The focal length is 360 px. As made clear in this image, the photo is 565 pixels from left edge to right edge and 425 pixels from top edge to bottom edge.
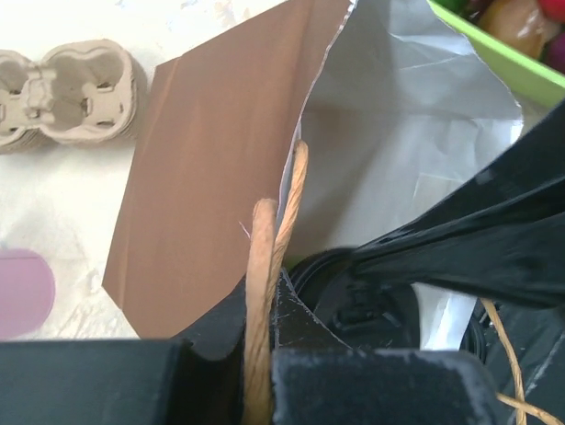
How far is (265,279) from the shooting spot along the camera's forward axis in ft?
0.321

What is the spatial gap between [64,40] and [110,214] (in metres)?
0.235

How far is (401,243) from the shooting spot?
0.139 m

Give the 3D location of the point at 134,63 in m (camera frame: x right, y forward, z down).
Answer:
(-0.153, 0.370, -0.154)

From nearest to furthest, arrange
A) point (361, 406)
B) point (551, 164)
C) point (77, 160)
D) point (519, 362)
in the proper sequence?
1. point (361, 406)
2. point (551, 164)
3. point (519, 362)
4. point (77, 160)

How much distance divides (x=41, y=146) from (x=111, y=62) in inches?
6.20

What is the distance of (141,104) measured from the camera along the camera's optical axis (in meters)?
0.381

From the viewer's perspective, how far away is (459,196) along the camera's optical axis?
0.395 ft

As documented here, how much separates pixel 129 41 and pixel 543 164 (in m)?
0.481

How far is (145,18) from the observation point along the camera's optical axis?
44.6 cm

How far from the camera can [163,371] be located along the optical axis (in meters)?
0.033

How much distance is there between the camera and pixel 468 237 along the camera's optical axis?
117 mm

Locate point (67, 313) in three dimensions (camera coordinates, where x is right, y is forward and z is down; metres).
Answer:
(-0.253, 0.421, 0.118)

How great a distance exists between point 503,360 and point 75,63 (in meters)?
0.537

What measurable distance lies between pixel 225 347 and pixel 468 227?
88 mm

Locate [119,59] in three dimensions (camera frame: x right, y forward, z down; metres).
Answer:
(-0.168, 0.369, -0.158)

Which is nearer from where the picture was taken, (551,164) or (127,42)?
(551,164)

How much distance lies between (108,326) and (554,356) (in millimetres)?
476

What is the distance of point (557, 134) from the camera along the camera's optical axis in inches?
3.53

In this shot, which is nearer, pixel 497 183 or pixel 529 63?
pixel 497 183

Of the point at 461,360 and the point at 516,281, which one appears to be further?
the point at 516,281

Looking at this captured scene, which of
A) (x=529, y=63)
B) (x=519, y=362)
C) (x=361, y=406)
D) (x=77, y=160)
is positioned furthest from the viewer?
(x=77, y=160)

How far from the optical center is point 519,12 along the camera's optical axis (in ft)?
1.043
